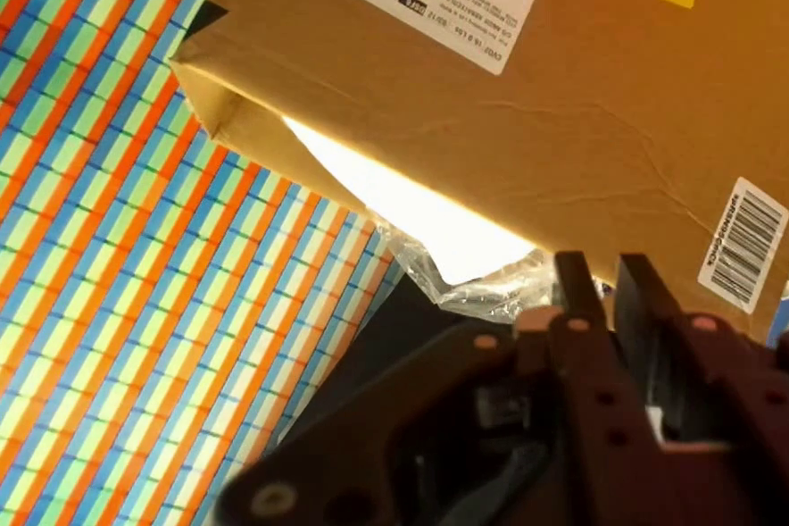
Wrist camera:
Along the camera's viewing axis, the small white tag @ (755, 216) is 42 cm out.
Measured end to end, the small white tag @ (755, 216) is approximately 7 cm.
